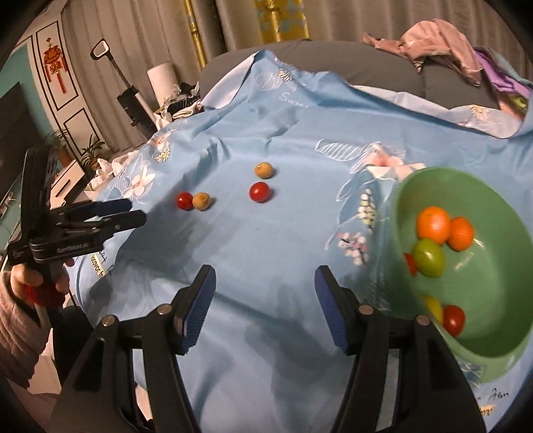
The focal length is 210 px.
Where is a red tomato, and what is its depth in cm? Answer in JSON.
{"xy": [260, 191], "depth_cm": 27.0}
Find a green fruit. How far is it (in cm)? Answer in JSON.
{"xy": [428, 254], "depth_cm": 15.3}
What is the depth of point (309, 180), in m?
0.295
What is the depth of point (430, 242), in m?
0.157
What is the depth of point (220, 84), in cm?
57.2
